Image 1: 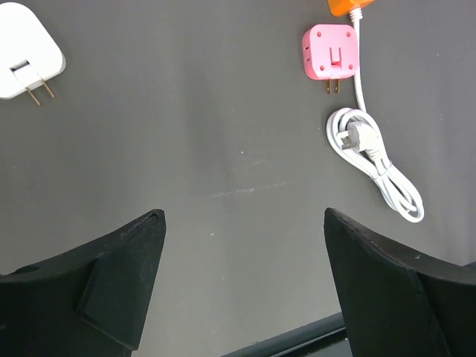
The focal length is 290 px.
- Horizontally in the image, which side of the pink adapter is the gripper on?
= left
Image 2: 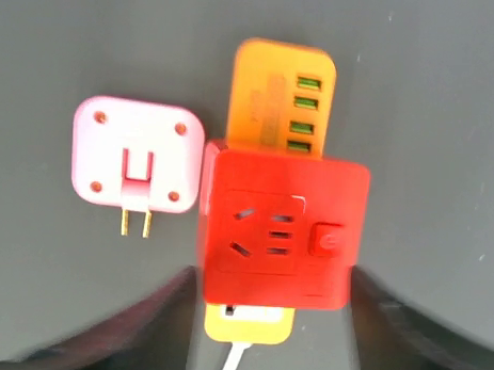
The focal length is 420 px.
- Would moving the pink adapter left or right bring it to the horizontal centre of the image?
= right
